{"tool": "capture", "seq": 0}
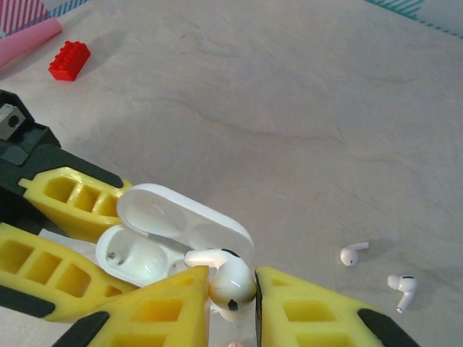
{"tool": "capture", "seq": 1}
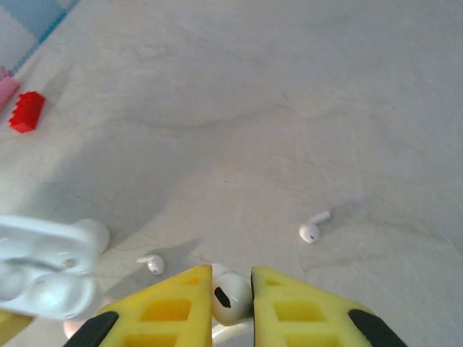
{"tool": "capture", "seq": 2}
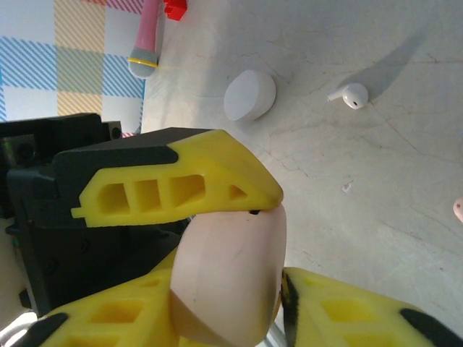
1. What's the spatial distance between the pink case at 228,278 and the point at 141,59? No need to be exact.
Roughly 20 inches.
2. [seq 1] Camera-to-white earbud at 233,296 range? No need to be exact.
Roughly 3 inches.
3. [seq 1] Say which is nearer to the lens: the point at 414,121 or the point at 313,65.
The point at 414,121.
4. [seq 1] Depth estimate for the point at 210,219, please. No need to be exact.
Roughly 11 inches.
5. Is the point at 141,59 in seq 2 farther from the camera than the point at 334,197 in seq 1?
Yes.
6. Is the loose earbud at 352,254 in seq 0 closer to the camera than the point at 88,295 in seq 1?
No.
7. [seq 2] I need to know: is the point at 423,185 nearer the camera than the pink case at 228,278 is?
No.
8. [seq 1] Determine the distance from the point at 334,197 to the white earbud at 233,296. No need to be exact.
Roughly 8 inches.
